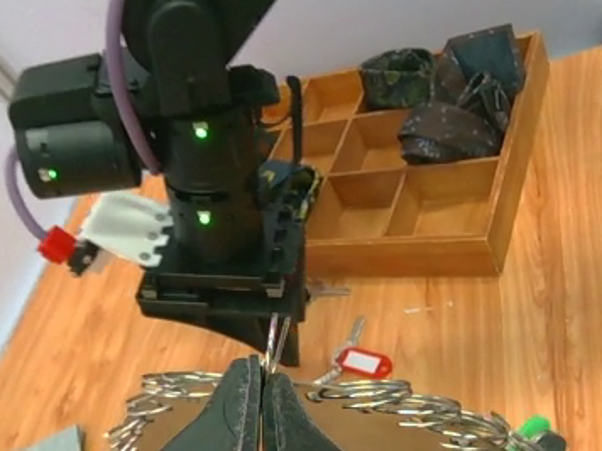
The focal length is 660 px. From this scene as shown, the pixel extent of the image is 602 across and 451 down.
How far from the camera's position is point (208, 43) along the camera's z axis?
0.993 feet

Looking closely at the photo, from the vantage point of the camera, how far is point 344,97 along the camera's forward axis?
31.07 inches

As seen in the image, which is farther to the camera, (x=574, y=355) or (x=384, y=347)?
(x=384, y=347)

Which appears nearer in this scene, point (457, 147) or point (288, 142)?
point (457, 147)

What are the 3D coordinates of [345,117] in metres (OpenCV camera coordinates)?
(0.046, -0.111, 0.708)

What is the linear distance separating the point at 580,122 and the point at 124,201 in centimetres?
42.7

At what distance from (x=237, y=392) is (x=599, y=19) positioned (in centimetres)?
73.1

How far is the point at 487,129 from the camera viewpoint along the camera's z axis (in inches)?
22.90

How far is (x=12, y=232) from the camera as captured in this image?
0.88 m

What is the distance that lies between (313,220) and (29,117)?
0.34 m

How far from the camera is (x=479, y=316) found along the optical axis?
52.7 cm

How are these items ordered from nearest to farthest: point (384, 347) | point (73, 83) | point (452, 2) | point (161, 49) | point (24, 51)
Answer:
point (161, 49) < point (73, 83) < point (384, 347) < point (452, 2) < point (24, 51)

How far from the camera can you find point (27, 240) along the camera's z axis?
0.90 meters

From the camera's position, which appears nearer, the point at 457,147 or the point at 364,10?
the point at 457,147

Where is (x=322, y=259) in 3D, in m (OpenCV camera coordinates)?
(0.019, 0.032, 0.610)

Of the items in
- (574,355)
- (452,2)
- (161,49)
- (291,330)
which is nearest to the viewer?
(161,49)

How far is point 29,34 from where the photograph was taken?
85.4 cm

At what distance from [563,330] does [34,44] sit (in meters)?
0.73

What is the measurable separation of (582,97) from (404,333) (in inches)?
11.42

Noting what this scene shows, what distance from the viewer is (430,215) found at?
2.042 ft

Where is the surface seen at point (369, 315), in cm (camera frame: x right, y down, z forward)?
(5.9, 7.9, 57.7)

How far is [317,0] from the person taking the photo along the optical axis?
2.489ft

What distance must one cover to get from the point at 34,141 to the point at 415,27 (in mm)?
528
